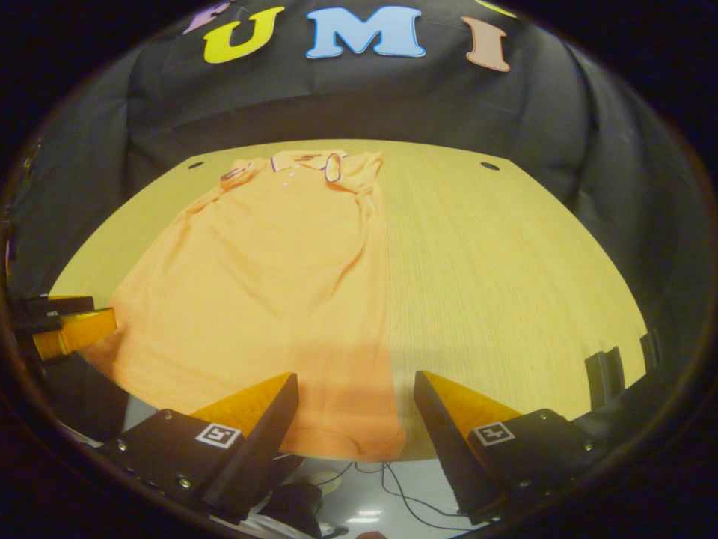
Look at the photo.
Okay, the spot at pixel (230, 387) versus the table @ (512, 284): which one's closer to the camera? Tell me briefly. I'd say the spot at pixel (230, 387).
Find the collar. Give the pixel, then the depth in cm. (303, 162), 44 cm
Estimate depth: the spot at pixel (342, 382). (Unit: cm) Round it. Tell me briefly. I'd say 16 cm.
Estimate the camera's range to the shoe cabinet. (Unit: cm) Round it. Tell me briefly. This photo doesn't show any shoe cabinet.
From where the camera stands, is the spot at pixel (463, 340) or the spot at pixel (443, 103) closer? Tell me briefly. The spot at pixel (463, 340) is in front.
